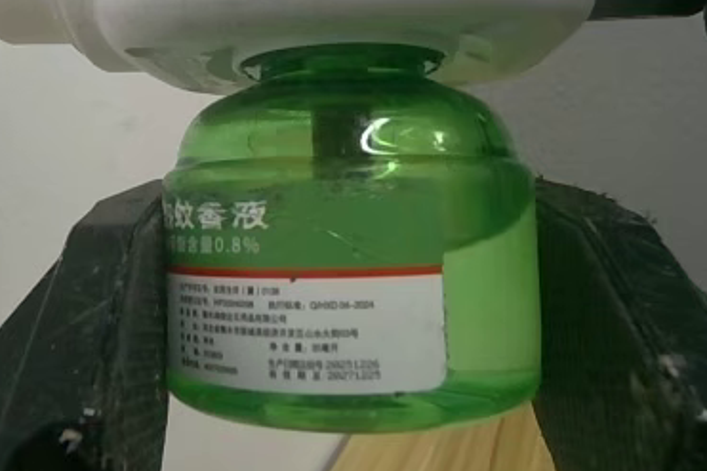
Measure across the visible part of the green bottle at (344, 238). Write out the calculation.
True size ≈ 3.9 cm
Edges: (167, 242), (537, 235)
Size in the image = √((537 − 167)² + (242 − 235)²) = 370 px
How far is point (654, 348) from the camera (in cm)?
6.1
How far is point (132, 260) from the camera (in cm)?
7.5
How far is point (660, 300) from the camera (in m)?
0.065
